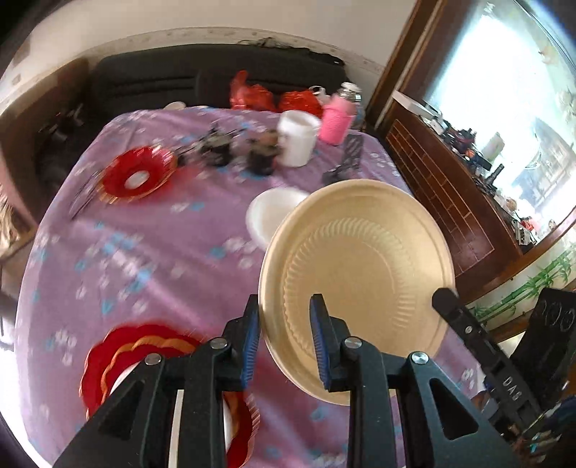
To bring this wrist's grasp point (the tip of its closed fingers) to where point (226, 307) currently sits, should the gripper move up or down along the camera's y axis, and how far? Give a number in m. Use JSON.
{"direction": "down", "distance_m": 0.053}

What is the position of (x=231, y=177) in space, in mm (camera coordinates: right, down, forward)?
(-111, -128, 415)

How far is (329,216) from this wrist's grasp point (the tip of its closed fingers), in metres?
0.06

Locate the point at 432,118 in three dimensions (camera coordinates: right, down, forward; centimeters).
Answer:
(80.3, -68.7, 88.2)

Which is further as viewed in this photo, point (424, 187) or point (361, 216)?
point (424, 187)

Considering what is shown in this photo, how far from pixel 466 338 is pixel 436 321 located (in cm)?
3.6

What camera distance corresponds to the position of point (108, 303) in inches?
9.02

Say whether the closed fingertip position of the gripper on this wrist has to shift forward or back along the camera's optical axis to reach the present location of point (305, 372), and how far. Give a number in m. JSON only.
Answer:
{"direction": "back", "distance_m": 0.019}

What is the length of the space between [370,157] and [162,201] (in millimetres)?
568

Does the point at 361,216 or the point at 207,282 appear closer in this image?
the point at 361,216

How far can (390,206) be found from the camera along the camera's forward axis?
144mm

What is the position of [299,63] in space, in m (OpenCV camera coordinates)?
(0.080, -1.173, 1.095)

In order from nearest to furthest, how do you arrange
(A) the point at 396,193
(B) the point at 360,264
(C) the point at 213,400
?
1. (C) the point at 213,400
2. (A) the point at 396,193
3. (B) the point at 360,264

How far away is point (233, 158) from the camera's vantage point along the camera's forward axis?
450mm

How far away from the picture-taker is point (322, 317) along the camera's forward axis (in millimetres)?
95

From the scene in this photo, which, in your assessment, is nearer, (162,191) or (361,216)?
(361,216)

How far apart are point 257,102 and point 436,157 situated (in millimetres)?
972

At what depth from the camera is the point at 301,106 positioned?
986 mm

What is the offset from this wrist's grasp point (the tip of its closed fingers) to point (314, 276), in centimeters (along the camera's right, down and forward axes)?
(1.8, -1.2, 1.7)

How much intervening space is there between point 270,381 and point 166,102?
4.911 ft

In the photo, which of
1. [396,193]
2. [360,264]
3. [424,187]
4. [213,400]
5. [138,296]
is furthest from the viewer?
[424,187]

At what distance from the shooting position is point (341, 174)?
509 millimetres

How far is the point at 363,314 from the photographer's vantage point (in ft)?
0.52

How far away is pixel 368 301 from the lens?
159 mm

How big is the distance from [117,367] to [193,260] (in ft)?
0.63

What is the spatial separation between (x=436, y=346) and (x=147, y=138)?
25.79 inches

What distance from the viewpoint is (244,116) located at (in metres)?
0.55
